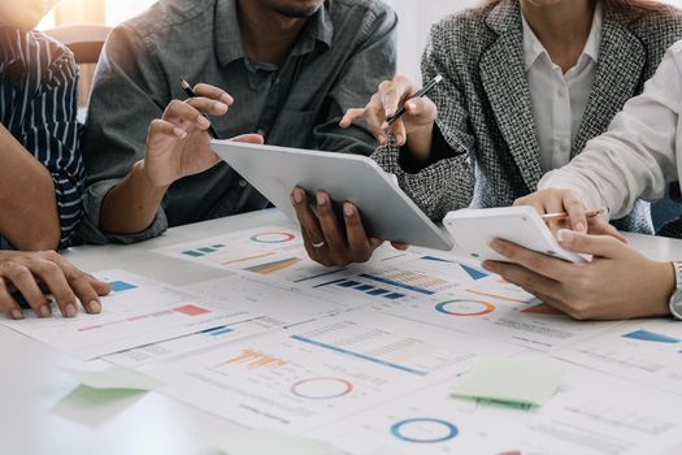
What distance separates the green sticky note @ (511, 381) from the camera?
102.2 cm

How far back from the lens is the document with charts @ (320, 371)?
106.0 cm

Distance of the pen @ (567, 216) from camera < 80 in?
yes

